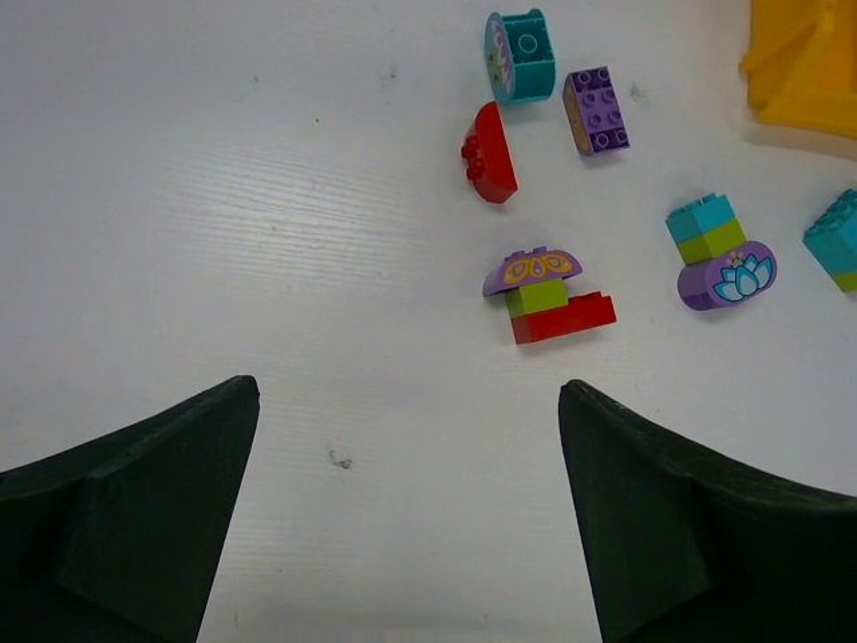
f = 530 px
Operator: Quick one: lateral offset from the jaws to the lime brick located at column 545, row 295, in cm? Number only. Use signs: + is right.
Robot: 8.6
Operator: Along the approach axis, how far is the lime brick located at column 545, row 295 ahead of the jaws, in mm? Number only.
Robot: 157
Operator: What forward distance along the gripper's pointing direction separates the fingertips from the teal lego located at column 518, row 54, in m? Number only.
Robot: 0.285
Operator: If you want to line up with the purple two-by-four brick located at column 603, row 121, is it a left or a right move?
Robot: right
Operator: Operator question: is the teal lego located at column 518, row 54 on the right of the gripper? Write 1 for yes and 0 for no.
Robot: 1
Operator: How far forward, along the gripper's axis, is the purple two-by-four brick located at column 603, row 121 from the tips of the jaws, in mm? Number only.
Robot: 275
